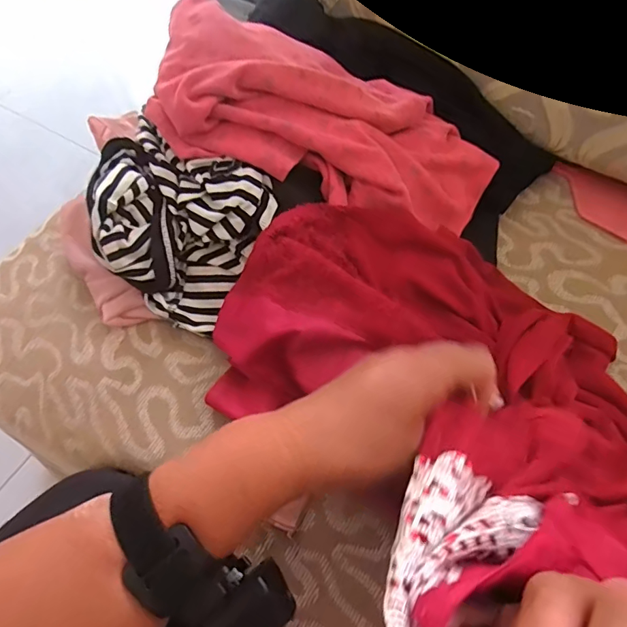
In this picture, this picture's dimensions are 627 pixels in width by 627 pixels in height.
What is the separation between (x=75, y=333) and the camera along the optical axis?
440mm

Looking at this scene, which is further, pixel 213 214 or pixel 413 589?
pixel 213 214

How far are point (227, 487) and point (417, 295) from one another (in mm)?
235

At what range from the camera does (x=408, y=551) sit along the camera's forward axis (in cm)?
20.4

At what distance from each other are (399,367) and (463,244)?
20.8cm

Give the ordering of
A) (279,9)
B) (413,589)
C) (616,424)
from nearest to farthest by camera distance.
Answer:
(413,589) < (616,424) < (279,9)

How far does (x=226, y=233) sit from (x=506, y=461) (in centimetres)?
27.9

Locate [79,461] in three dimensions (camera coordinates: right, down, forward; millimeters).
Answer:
(-199, 126, 403)

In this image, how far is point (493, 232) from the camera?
1.547ft

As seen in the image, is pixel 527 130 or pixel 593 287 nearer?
pixel 593 287

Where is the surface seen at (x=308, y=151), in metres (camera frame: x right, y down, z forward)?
(-0.005, -0.143, 0.420)

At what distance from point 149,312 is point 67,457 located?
0.469 ft

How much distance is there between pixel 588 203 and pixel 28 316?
1.895 ft

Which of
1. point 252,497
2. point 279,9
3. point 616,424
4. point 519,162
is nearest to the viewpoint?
point 252,497

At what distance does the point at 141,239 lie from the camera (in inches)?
16.40

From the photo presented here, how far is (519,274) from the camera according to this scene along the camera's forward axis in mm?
454

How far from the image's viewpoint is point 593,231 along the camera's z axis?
0.479 m

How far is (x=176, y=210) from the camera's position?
16.59 inches

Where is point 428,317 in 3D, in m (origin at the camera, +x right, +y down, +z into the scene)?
(0.095, 0.004, 0.392)

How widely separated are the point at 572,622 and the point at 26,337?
1.543ft

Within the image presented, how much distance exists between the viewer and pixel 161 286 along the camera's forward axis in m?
0.413

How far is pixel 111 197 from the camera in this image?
412 millimetres

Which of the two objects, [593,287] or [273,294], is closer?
[273,294]
